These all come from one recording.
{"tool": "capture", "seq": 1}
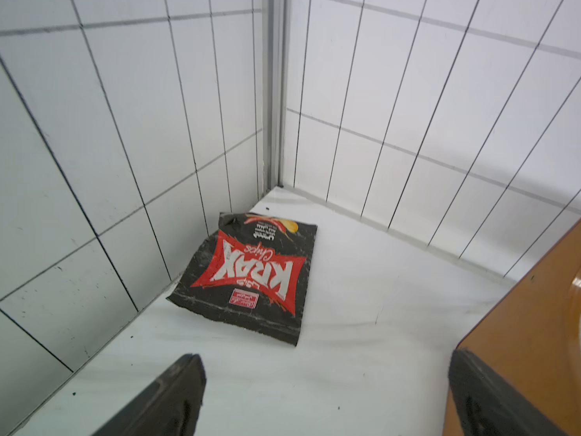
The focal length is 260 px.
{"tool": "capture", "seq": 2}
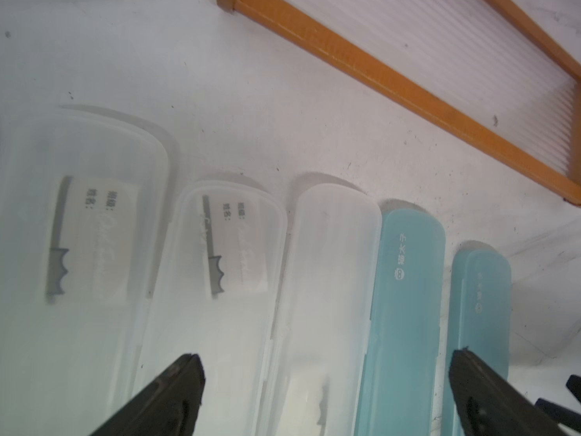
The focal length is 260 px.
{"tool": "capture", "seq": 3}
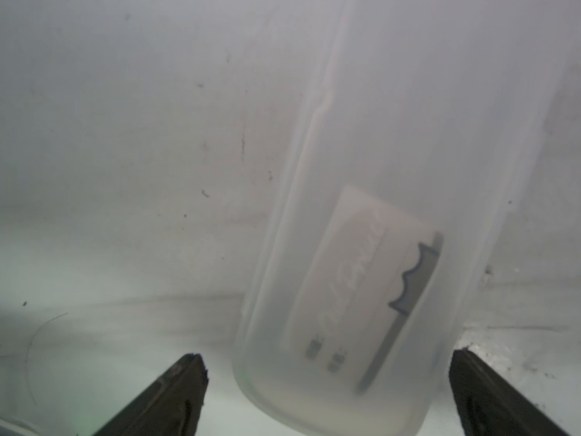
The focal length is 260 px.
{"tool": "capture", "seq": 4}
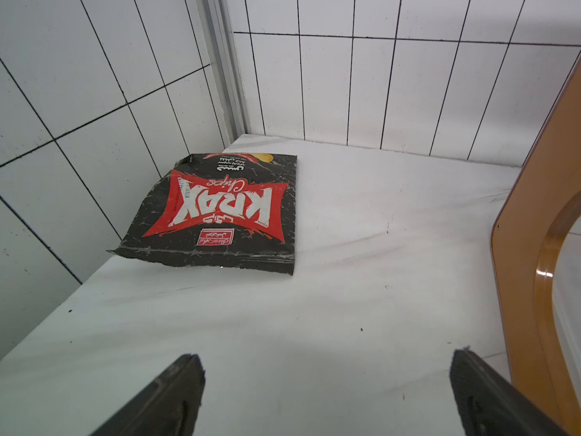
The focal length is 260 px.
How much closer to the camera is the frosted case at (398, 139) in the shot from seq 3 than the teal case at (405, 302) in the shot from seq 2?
5.5 inches

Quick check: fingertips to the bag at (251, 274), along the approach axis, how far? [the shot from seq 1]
8.2 inches

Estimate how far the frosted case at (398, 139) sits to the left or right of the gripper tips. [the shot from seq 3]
Right by 1.2 inches

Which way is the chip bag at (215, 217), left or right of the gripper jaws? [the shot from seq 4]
Left

